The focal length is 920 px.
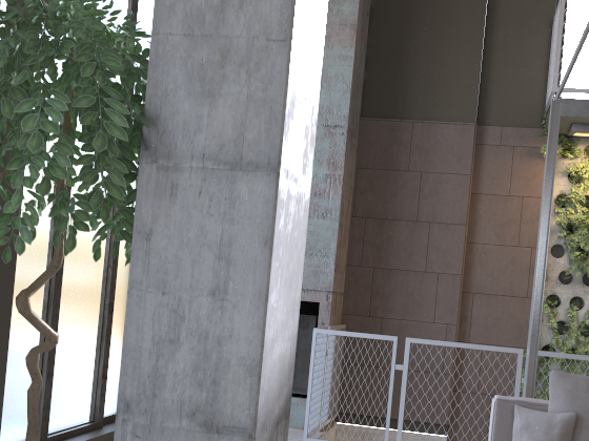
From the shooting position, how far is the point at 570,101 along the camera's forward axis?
27.9 ft

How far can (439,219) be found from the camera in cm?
934

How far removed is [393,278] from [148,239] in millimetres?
6961

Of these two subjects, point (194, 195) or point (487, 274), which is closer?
point (194, 195)

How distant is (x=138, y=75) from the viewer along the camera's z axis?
2.82 m

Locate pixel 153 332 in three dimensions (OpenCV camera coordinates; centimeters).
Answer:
(-40, 31, 255)

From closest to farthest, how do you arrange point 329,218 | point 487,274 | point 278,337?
point 278,337 < point 329,218 < point 487,274

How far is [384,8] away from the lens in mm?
9666

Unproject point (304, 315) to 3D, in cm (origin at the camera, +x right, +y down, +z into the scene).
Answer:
(9, 92, 884)

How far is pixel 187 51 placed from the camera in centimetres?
261

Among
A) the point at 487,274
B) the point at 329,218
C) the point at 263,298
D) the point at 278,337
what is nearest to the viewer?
the point at 263,298

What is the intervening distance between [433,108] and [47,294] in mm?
4875

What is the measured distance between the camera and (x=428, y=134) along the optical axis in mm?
9444

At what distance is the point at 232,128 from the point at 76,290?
427cm

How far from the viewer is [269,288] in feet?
8.25

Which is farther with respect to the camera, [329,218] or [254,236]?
[329,218]

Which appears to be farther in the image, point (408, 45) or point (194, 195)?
point (408, 45)

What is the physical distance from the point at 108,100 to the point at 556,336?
24.7 ft

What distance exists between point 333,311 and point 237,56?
6.44m

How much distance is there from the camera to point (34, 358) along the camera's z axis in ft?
9.32

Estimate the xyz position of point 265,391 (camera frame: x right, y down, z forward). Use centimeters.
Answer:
(-8, 48, 256)

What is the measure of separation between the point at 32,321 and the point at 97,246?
1.45ft

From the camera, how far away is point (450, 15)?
9.54 metres
